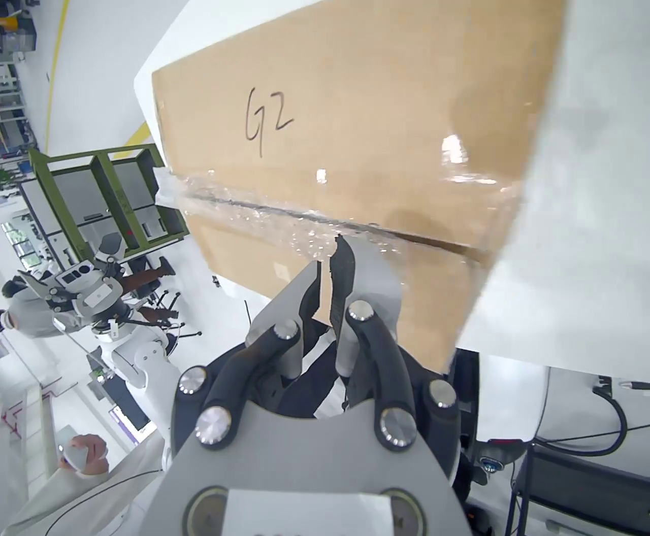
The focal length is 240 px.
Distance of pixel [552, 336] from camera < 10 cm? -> No.
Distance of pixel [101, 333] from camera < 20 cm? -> No.
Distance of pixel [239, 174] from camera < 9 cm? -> No.
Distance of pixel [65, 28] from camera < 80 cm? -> No.
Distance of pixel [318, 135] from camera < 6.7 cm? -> No.
